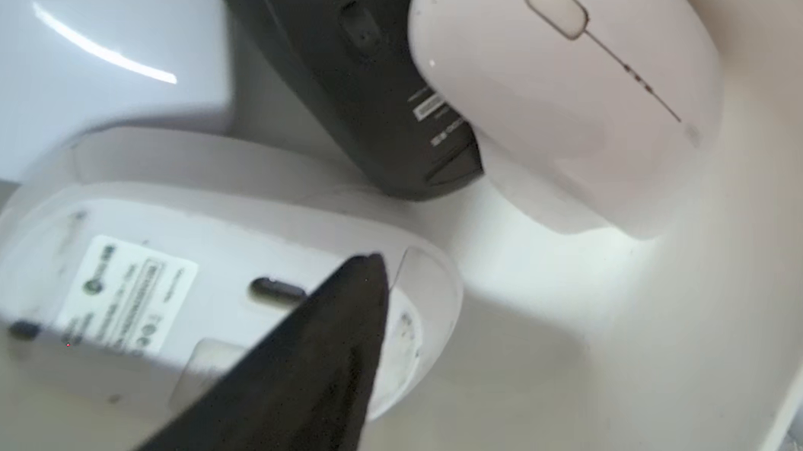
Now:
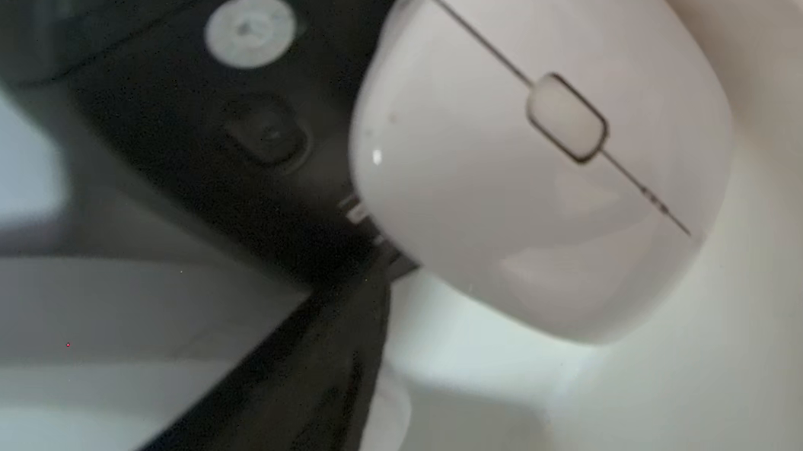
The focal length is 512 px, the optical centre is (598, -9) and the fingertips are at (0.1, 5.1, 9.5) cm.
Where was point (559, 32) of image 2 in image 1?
out of view
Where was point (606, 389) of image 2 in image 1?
[638, 318]
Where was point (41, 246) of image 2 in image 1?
[217, 127]
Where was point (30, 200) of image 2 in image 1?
[210, 96]
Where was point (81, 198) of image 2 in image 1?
[242, 95]
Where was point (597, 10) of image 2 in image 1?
out of view
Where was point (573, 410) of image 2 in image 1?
[609, 336]
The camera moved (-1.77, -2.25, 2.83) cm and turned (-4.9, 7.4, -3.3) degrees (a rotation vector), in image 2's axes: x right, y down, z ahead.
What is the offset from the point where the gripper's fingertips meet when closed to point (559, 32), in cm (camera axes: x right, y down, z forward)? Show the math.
Match in image 1: out of view, so can't triangulate
Depth by eye ≈ 8.0 cm
Right of the camera = (x - centre x) · depth / focal length = (559 - 598) · 8.0 / 512 = -0.6 cm
Down from the camera = (y - centre y) · depth / focal length = (32 - (-9)) · 8.0 / 512 = 0.6 cm
From the fingertips = (right, down, depth) - fingertips = (-0.6, 0.6, 8.0) - (0.1, 5.1, 9.5) = (-0.7, -4.5, -1.5) cm
Between the fingers? no
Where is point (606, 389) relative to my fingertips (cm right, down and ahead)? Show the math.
Match in image 1: (638, 318)
Lens distortion: small
Without the rotation = (638, 318) rotated by (4.9, -7.4, 3.3) degrees = (555, 259)
Disparity in y = 259 - 389 = -130 px
Pixels from centre = 259 - (-9) = 268 px
Depth = (focal length · move down - pixels from centre · move ahead) / disparity = (512 · (-2.25) - 268 · 2.83) / (-130) = (-1152 - 758.44) / (-130) = -1910.44 / (-130) = 14.7 cm
Right of the camera ≈ 0.3 cm
Down from the camera ≈ 10.7 cm
From the fingertips = (right, down, depth) - fingertips = (0.3, 10.7, 14.7) - (0.1, 5.1, 9.5) = (0.2, 5.6, 5.2) cm
Between the fingers? no
